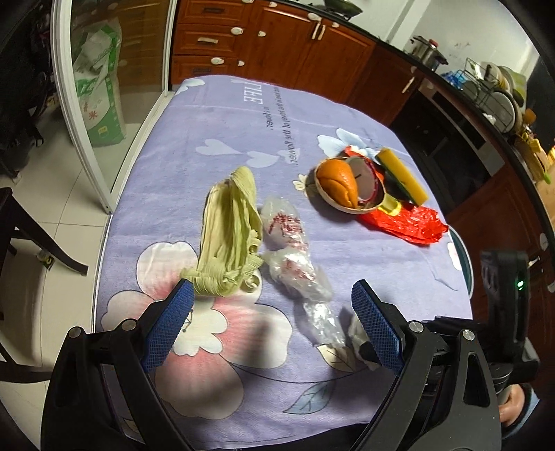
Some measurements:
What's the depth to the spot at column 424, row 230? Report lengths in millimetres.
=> 294 mm
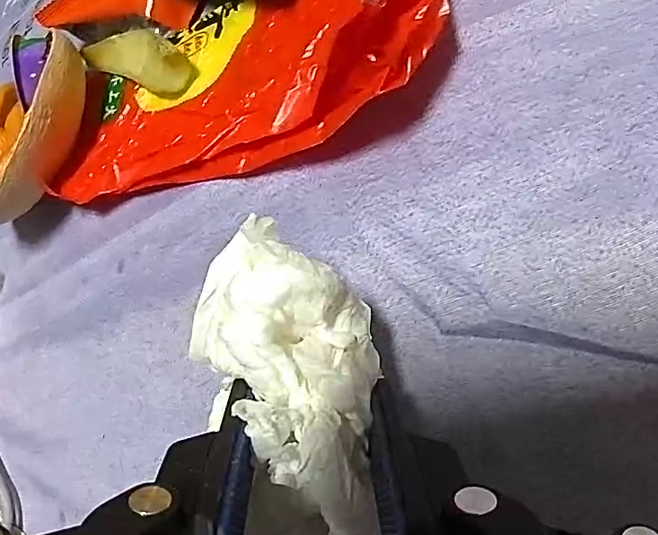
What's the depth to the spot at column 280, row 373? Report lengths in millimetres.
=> 107 mm
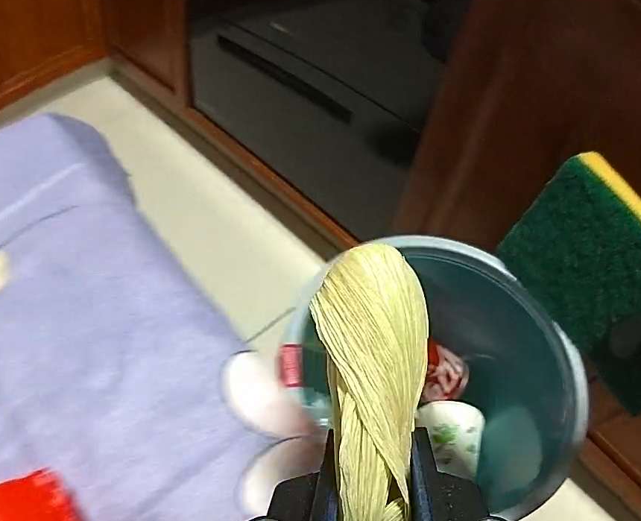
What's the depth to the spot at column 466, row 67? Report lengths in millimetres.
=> 454 mm
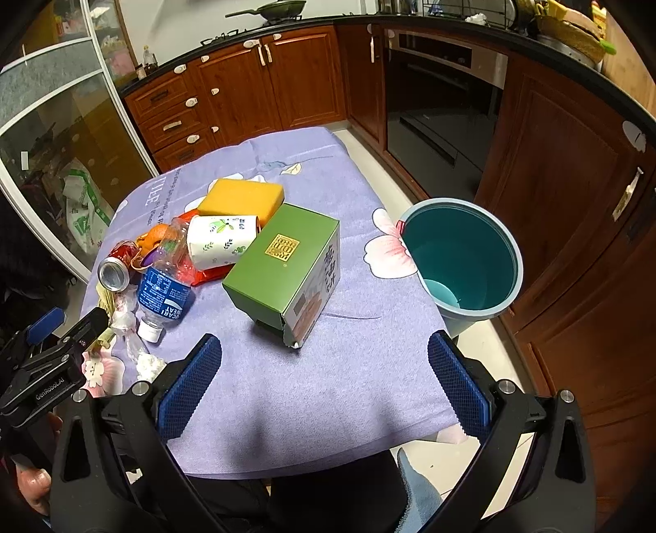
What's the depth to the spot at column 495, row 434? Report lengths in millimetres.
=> 43 mm
